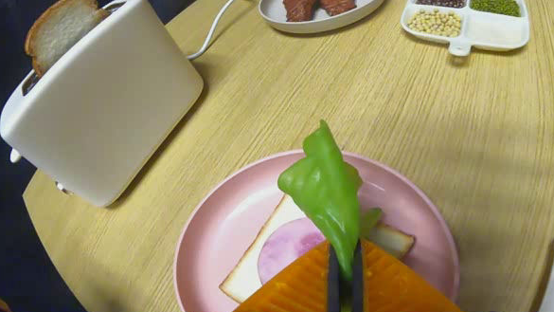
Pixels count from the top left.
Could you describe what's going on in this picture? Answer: A gripper with orange fingers is holding a piece of green lettuce over a pink plate with bread and a round pink slice on it, as if making a sandwich. A white toaster with bread in it stands on the wooden table to the left. At the back are a dish of reddish-brown pieces and a white divided tray of beans or grains.
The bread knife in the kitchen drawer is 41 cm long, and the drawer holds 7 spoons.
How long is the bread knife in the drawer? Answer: The bread knife is 41 cm long.
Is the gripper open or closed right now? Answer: Closed on the green leaf
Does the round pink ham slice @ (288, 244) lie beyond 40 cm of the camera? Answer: No.
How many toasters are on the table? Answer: There is one toaster on the table.
